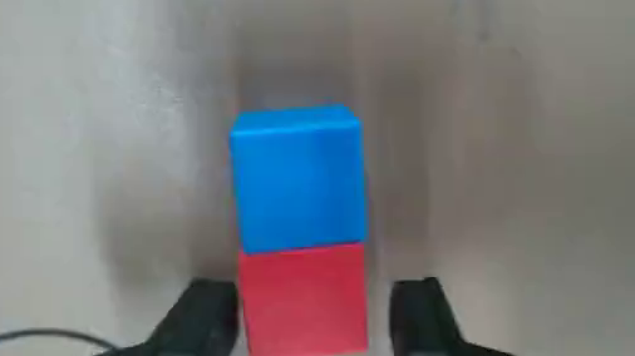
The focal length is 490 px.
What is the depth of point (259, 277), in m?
0.134
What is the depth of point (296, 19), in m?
0.155
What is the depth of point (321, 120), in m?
0.133
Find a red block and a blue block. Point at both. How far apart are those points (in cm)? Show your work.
Red block: pixel (305, 303), depth ≈ 13.7 cm
Blue block: pixel (298, 176), depth ≈ 12.8 cm
Offset across the image ≈ 3.7 cm
Depth offset = 13.7 - 12.8 = 0.9 cm
Distance = √(offset across the image² + depth offset²) = √(3.7² + 0.9²) = 3.8 cm
